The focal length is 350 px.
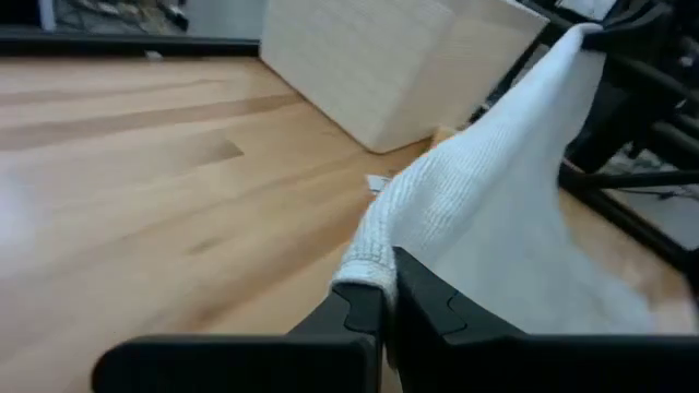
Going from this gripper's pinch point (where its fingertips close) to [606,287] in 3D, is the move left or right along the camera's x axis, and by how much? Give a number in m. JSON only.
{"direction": "right", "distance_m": 0.310}

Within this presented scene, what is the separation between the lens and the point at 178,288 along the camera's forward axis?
231mm

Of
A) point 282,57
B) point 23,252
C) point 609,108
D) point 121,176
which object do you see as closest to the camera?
point 23,252

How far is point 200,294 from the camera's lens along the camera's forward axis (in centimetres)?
23.4

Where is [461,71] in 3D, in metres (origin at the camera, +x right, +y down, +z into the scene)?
(0.141, -0.166, 0.456)

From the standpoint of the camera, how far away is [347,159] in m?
0.43

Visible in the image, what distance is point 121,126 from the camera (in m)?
0.32

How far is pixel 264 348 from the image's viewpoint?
0.03 metres

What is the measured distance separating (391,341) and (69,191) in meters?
0.27

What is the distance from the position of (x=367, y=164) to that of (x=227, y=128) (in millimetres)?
169

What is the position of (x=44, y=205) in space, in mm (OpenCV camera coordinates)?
(-208, 4, 235)

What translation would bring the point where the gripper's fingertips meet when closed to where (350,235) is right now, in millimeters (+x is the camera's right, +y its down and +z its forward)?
(-13, 15, 226)

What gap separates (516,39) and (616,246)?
0.37 meters

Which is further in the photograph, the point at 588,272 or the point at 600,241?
the point at 600,241

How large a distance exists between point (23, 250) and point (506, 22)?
517mm

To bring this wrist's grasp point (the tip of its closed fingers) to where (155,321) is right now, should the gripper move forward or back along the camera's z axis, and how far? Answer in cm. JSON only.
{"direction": "forward", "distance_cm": 10.1}

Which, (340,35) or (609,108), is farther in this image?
(609,108)

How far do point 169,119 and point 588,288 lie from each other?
0.50 metres

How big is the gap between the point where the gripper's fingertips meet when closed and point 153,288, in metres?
0.18

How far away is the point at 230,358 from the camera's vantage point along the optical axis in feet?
0.11

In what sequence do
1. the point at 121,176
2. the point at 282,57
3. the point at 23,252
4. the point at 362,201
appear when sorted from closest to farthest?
the point at 23,252, the point at 121,176, the point at 362,201, the point at 282,57

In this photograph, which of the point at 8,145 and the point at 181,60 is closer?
the point at 8,145

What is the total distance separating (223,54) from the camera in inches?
19.83

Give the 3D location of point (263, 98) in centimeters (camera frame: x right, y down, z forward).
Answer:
(-11.6, -13.2, 46.0)

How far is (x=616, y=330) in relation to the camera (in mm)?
381

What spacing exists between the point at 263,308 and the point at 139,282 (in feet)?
0.27

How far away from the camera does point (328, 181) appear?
0.39 m
